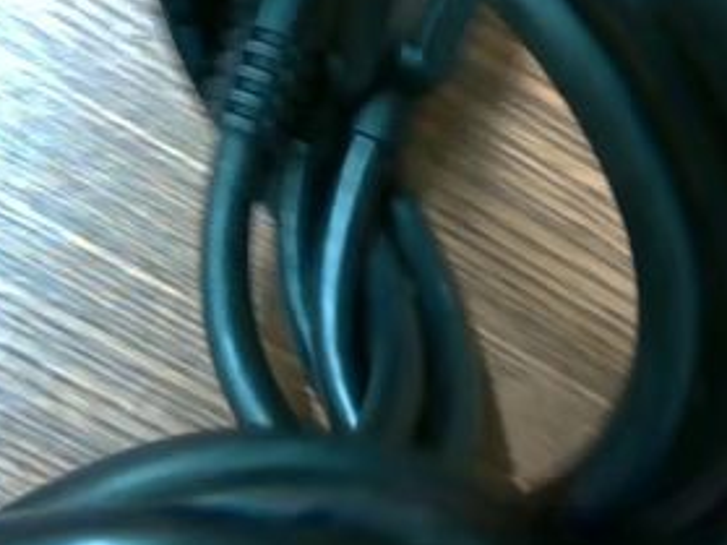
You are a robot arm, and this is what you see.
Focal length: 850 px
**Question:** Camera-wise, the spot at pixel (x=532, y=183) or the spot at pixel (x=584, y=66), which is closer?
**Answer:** the spot at pixel (x=584, y=66)

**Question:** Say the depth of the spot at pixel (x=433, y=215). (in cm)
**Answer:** 11.4 centimetres

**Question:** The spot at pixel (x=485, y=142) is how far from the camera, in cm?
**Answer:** 11.7 centimetres

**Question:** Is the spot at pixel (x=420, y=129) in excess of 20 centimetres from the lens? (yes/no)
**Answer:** no

